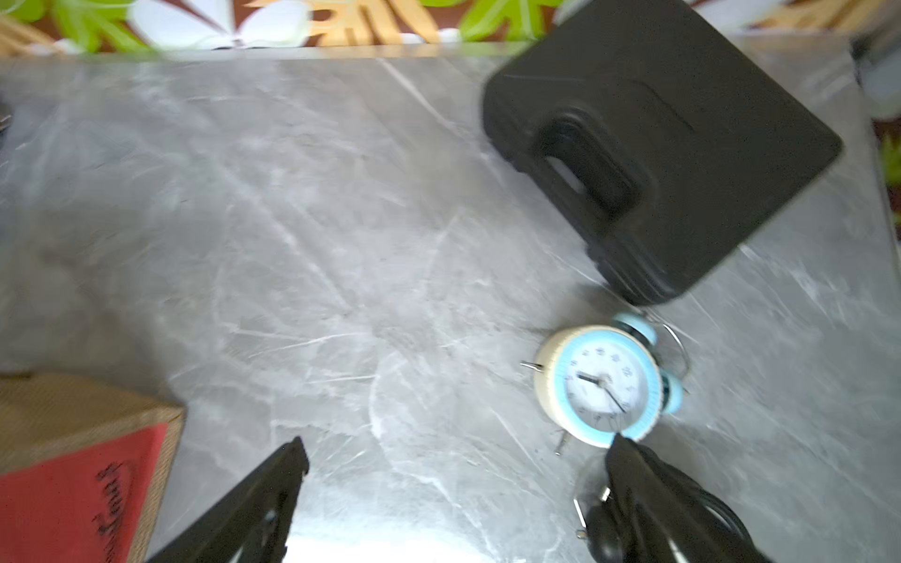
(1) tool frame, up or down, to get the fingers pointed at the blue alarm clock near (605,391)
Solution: Move down.
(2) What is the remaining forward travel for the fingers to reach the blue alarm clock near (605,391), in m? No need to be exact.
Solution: 0.12 metres from the fingertips.
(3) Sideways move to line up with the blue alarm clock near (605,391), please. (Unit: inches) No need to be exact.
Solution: Roughly 5 inches to the right.
